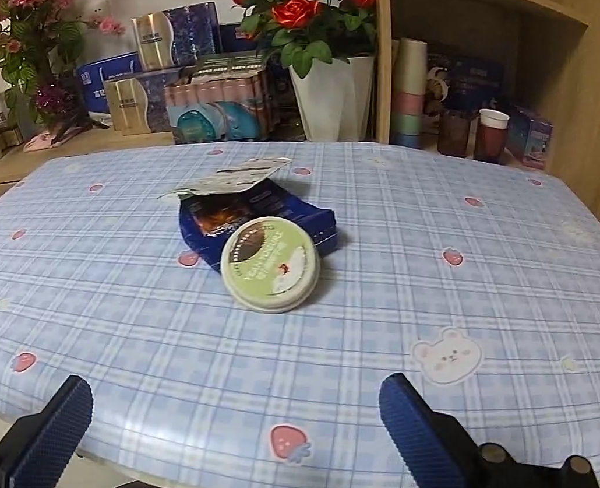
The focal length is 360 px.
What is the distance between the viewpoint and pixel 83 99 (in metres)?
0.942

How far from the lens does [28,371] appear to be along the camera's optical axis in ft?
0.799

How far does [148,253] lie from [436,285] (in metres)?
0.320

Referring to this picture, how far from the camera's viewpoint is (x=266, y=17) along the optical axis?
0.551 meters

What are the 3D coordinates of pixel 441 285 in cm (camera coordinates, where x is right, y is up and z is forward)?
(14.7, -4.0, 34.9)

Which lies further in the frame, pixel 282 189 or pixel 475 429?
pixel 282 189

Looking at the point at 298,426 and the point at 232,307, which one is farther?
the point at 232,307

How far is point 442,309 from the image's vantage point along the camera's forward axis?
12.65 inches

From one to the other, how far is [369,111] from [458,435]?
0.720 metres

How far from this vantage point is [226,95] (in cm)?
64.8

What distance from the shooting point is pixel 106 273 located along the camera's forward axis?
0.362 m

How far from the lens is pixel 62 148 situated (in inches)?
34.86

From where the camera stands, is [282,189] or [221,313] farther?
[282,189]

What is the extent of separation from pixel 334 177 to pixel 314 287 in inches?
9.80

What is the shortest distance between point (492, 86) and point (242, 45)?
2.133 ft

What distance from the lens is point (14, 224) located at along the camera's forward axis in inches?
18.52

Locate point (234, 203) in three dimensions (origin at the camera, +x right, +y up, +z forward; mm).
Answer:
(-78, 50, 425)

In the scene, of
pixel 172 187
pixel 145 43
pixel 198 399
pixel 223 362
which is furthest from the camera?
pixel 145 43

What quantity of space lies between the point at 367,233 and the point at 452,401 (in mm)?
225

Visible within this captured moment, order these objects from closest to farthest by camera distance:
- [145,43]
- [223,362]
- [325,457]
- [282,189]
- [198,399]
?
[325,457], [198,399], [223,362], [282,189], [145,43]

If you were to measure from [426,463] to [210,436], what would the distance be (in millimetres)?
189

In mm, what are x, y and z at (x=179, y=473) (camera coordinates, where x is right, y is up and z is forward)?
(-79, -159, 203)

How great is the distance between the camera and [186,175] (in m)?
0.562
